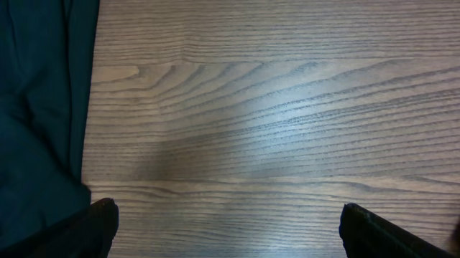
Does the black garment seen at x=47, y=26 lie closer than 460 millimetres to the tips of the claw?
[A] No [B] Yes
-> B
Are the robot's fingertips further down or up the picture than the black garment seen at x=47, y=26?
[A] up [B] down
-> B
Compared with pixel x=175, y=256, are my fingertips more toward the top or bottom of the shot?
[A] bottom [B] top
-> B
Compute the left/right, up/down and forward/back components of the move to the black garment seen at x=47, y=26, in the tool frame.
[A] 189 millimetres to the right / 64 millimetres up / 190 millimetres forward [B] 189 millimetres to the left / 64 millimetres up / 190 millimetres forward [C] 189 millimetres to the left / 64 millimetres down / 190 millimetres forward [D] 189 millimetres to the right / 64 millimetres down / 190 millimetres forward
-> B
